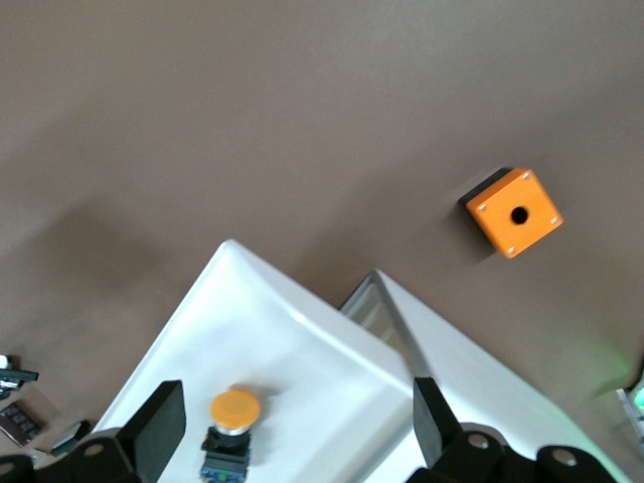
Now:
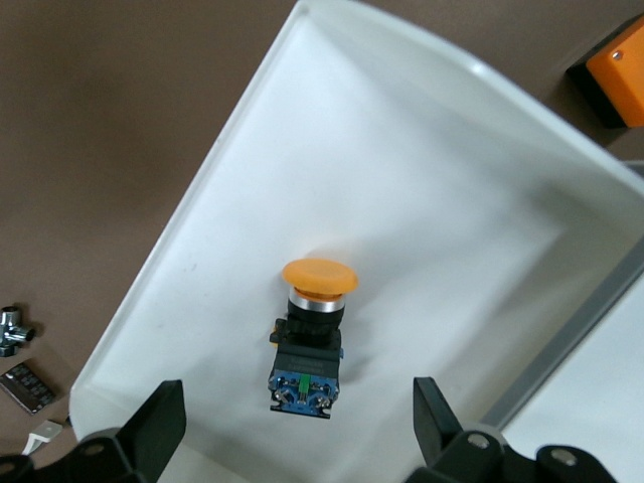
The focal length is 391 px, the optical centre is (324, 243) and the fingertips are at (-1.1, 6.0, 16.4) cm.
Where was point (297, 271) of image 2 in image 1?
[218, 409]
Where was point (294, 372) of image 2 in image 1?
[216, 469]
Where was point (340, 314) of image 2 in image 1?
[246, 434]
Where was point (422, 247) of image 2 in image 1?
[305, 384]
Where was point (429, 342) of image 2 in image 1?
[311, 442]
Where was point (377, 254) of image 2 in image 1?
[276, 387]
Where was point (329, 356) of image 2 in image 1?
[238, 460]
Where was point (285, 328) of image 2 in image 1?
[211, 442]
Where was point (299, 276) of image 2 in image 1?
[219, 413]
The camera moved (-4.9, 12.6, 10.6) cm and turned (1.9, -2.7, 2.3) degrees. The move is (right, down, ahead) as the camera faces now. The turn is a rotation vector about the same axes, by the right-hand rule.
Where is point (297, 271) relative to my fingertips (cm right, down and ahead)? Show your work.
Same point in image 1: (218, 409)
Lens distortion: small
Corrected for the turn = (218, 409) rotated by (-1.9, 2.7, -2.3) degrees = (243, 426)
Parallax in y = 426 - 271 = 155 px
Pixels from centre = 426 - 243 = 183 px
Depth = (focal length * move down - pixels from centre * move ahead) / parallax = (391 * 12.6 - 183 * 10.6) / 155 = (4926.6 - 1939.8) / 155 = 2986.8 / 155 = 19.3 cm
Right of the camera = (x - centre x) * depth / focal length = (297 - 324) * 19.3 / 391 = -1.3 cm
Down from the camera = (y - centre y) * depth / focal length = (271 - 243) * 19.3 / 391 = 1.4 cm
Offset = (right, down, depth) - fingertips = (-1.3, 1.4, 19.3) - (-1.1, 6.0, 16.4) = (-0.2, -4.6, 2.9) cm
Is that point where the fingertips would close? no
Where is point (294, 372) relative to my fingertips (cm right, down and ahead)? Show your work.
Same point in image 1: (216, 469)
Lens distortion: small
Corrected for the turn = (216, 469) rotated by (-1.9, 2.7, -2.3) degrees = (243, 488)
Parallax in y = 488 - 372 = 116 px
Pixels from centre = 488 - 243 = 245 px
Depth = (focal length * move down - pixels from centre * move ahead) / parallax = (391 * 12.6 - 245 * 10.6) / 116 = (4926.6 - 2597) / 116 = 2329.6 / 116 = 20.1 cm
Right of the camera = (x - centre x) * depth / focal length = (294 - 324) * 20.1 / 391 = -1.5 cm
Down from the camera = (y - centre y) * depth / focal length = (372 - 243) * 20.1 / 391 = 6.6 cm
Offset = (right, down, depth) - fingertips = (-1.5, 6.6, 20.1) - (-1.1, 6.0, 16.4) = (-0.4, 0.6, 3.7) cm
Is that point where the fingertips would close? no
